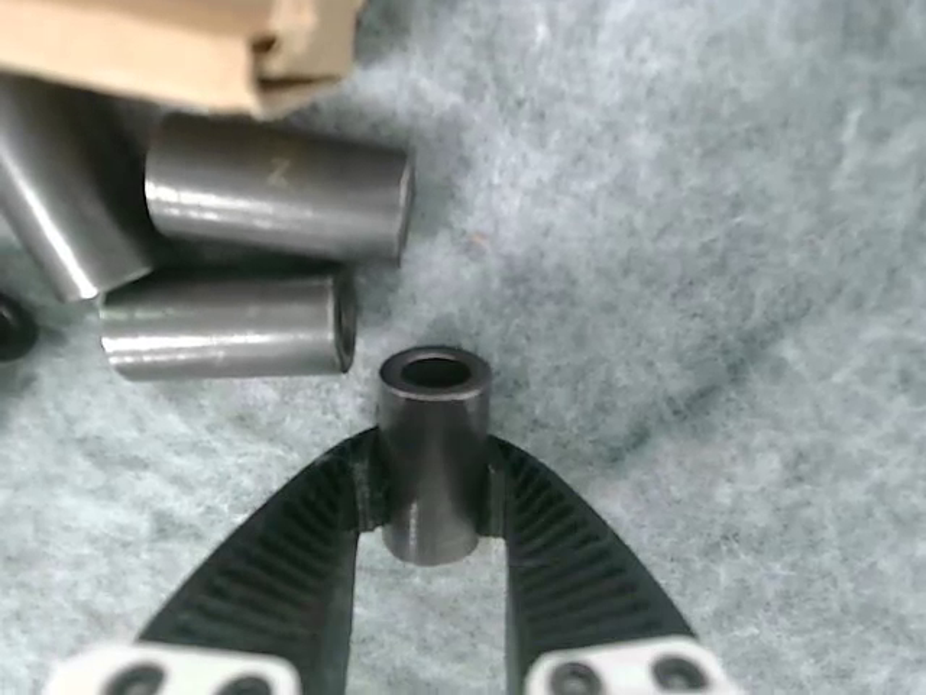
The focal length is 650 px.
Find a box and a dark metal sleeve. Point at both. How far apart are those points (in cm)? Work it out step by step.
Box: pixel (174, 60), depth ~ 5.6 cm
Dark metal sleeve: pixel (434, 435), depth ~ 10.1 cm
Offset across the image ~ 4.3 cm
Depth offset = 10.1 - 5.6 = 4.5 cm
Straight-line distance = sqrt(offset across the image**2 + depth offset**2) = sqrt(4.3**2 + 4.5**2) = 6.2 cm
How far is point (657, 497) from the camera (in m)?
0.125
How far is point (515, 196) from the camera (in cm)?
10.4
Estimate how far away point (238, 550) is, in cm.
9.0
